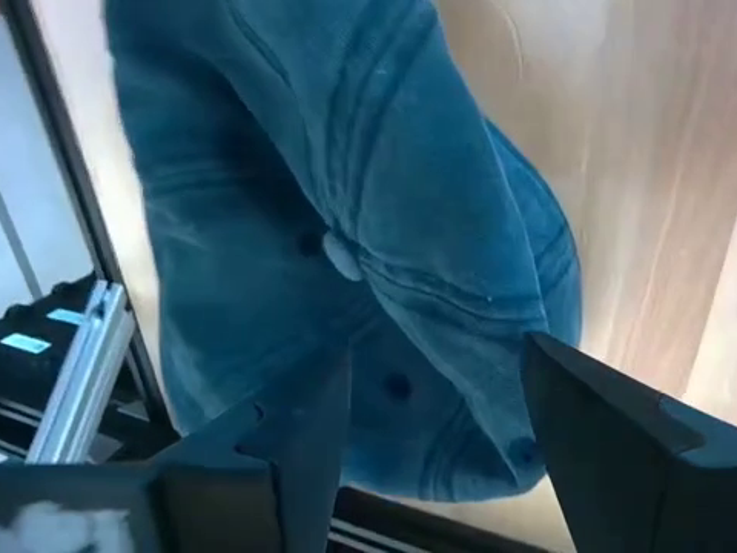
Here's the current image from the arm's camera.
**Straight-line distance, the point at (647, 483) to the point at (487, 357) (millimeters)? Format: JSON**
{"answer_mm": 53}

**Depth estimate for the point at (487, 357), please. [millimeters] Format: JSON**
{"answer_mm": 114}

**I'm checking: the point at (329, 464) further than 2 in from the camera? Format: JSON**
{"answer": true}

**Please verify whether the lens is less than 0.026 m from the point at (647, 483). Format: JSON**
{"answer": false}

